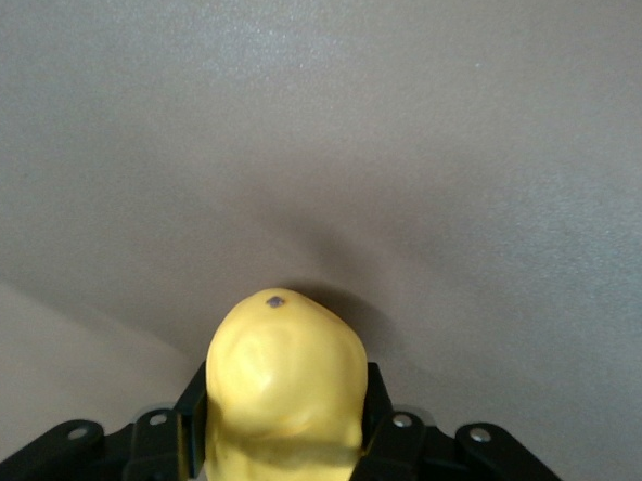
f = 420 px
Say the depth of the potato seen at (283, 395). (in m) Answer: 0.111 m.
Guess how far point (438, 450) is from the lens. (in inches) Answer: 4.3 in.
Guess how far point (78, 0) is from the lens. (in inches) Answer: 5.4 in.
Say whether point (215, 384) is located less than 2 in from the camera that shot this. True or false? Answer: False.
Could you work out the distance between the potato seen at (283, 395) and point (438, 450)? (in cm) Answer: 4.3 cm.
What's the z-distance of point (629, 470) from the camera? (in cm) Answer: 15.5 cm.
